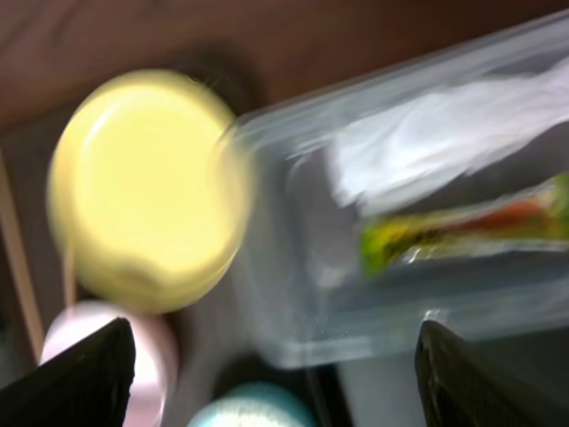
| front-most of the point at (535, 295), the point at (106, 48) | the point at (535, 295) |
| depth to the point at (106, 359) | 79 millimeters |
| the point at (551, 368) range from camera | 275 millimeters |
